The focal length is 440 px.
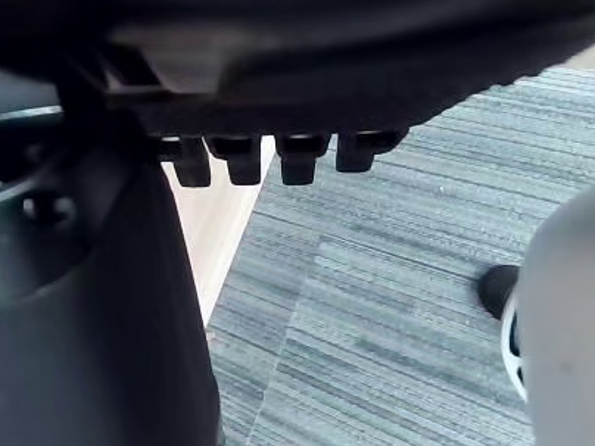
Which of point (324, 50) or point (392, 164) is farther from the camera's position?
point (392, 164)

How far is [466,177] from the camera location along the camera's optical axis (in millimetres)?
603

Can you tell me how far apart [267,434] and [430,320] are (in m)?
0.261

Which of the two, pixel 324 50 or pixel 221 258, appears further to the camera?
pixel 221 258

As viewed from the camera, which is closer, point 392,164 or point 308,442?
point 308,442

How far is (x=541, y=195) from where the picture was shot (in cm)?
57.9

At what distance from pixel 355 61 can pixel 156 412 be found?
0.052m

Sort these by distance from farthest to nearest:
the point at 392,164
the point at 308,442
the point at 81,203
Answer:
the point at 392,164
the point at 308,442
the point at 81,203

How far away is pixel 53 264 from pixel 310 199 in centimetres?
60.4

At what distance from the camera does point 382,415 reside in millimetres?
556

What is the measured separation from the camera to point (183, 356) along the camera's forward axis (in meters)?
0.064

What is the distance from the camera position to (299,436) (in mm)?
571

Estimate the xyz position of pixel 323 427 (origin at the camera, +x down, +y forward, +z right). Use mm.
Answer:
(264, 567, 33)

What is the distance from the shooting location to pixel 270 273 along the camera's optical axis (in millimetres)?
632

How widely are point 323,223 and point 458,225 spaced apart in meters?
0.173

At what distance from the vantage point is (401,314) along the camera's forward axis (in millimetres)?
580

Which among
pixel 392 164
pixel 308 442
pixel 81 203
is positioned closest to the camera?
pixel 81 203

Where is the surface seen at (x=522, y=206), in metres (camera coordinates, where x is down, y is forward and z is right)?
(-0.019, 0.580, 0.274)

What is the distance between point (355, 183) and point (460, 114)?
162 mm

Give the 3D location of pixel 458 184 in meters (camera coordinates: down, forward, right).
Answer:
(-0.049, 0.603, 0.207)

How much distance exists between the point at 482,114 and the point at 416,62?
61.7cm

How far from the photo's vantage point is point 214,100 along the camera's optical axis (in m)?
0.062

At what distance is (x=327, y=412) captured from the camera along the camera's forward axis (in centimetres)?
57.1
